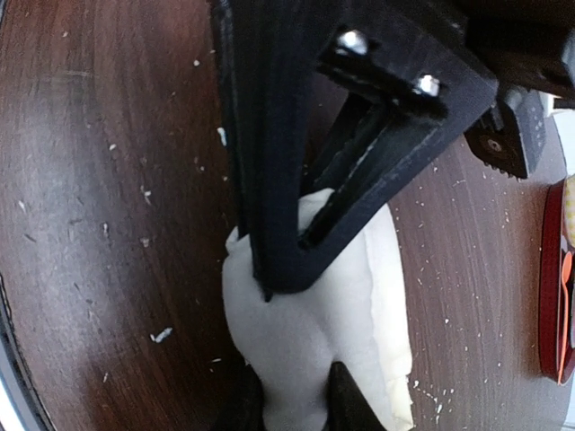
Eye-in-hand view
Operator: I want the depth gap: how far behind the point at (334, 417) is the point at (466, 329)?
1. 9 cm 2. 13 cm
Robot: 1
Operator: I want the depth gap: how far behind the point at (398, 93) is the point at (187, 237)?
1. 5 cm 2. 4 cm 3. 7 cm
Robot: 2
Operator: I want the depth gap: how far behind the point at (264, 299) is the point at (454, 169)?
1. 17 cm 2. 9 cm 3. 5 cm
Robot: 2
Operator: Estimate how far from the lens the point at (207, 273) is.
1. 3 cm 2. 5 cm 3. 19 cm 4. 10 cm
Robot: 4
Operator: Distance from the point at (398, 93) to the point at (187, 237)?
1. 11 cm 2. 8 cm
Robot: 2
Operator: Between the point at (264, 299) and the point at (454, 169), what's the distance?
1. 44 cm 2. 22 cm 3. 31 cm 4. 15 cm
Robot: 4
